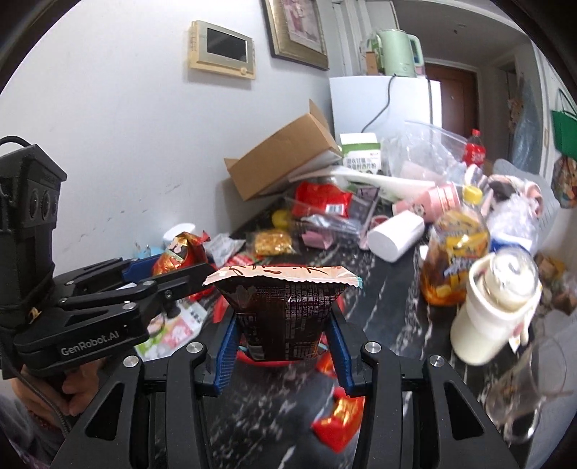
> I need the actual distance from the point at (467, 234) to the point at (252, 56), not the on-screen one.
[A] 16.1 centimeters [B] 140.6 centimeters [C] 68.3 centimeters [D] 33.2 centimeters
[C]
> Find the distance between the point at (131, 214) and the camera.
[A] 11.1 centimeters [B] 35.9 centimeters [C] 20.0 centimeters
[B]
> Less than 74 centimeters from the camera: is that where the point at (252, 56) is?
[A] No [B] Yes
[B]
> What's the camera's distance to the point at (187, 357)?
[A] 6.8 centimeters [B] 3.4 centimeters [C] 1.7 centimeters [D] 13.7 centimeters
[A]
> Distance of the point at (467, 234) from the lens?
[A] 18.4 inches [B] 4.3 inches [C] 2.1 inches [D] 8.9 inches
[D]
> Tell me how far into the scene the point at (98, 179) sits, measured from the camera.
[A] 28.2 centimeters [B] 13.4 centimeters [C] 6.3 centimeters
[A]
